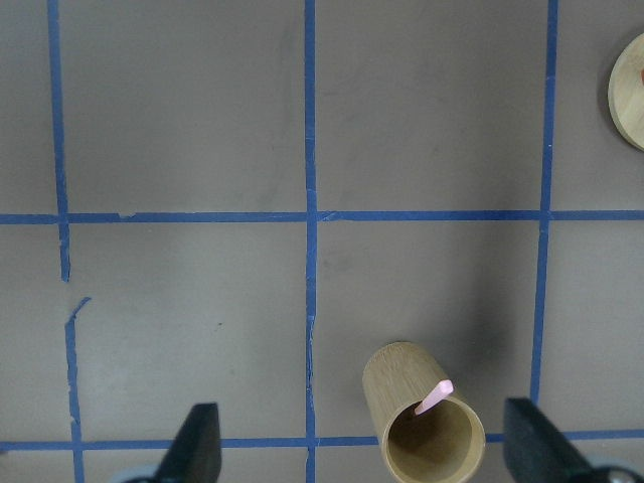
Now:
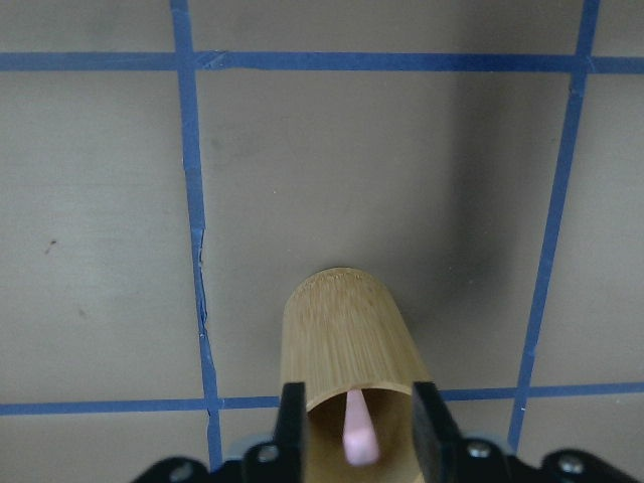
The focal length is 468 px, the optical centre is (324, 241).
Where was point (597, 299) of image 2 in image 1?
[576, 365]
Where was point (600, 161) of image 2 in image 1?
[564, 272]
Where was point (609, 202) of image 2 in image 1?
[574, 298]
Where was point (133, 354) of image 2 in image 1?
[260, 403]
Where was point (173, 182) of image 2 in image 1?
[298, 286]
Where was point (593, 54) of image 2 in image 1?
[551, 210]
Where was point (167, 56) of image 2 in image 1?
[302, 214]
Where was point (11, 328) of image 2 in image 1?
[183, 383]
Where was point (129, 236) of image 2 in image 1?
[267, 320]
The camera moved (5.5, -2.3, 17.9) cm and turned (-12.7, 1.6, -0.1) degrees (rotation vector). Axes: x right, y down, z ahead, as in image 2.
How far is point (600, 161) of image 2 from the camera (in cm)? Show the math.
Same point in image 1: (564, 272)
Lens distortion: small
Corrected for the turn = (564, 272) rotated by (12.7, -1.6, 0.1) degrees = (550, 168)
Parallax in x = 550 - 600 = -50 px
Pixels from centre = 550 - 324 = 226 px
Depth = (focal length * move right - pixels from centre * move ahead) / parallax = (468 * 5.5 - 226 * 17.9) / (-50) = (2574 - 4045.4) / (-50) = -1471.4 / (-50) = 29.4 cm
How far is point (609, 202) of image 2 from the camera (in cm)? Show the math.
Same point in image 1: (574, 298)
Lens distortion: small
Corrected for the turn = (574, 298) rotated by (12.7, -1.6, 0.1) degrees = (557, 194)
Parallax in x = 557 - 609 = -52 px
Pixels from centre = 557 - 324 = 233 px
Depth = (focal length * move right - pixels from centre * move ahead) / parallax = (468 * 5.5 - 233 * 17.9) / (-52) = (2574 - 4170.7) / (-52) = -1596.7 / (-52) = 30.7 cm
